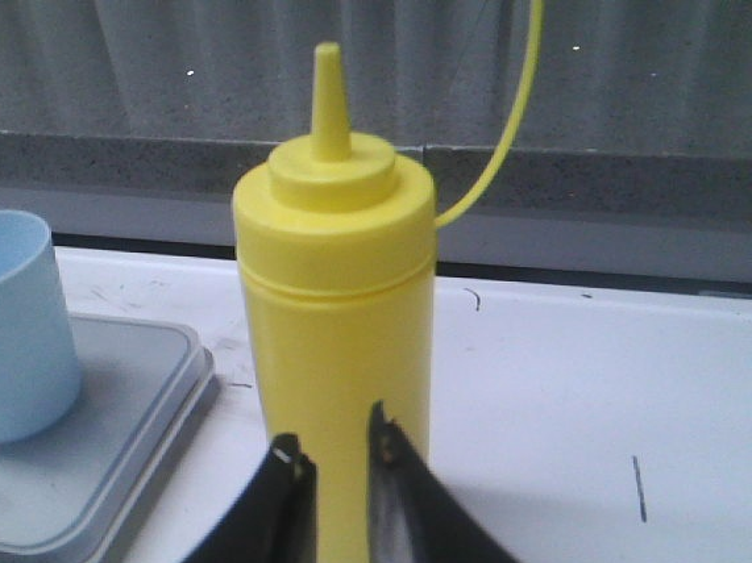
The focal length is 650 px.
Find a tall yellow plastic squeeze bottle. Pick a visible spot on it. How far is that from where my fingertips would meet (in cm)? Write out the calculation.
Where the fingertips would meet: at (343, 478), depth ~ 11.7 cm
Tall yellow plastic squeeze bottle: at (335, 213), depth ~ 18.8 cm
Ahead = object depth - fingertip depth = 18.8 - 11.7 = 7.1 cm
Right of the fingertips ~ -0.1 cm
Down from the fingertips ~ -5.7 cm
Straight-line distance = sqrt(ahead**2 + right**2 + down**2) = sqrt(7.1**2 + (-0.1)**2 + (-5.7)**2) = 9.1 cm
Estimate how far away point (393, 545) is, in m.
0.083
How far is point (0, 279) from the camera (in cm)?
24.5
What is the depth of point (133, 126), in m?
0.462
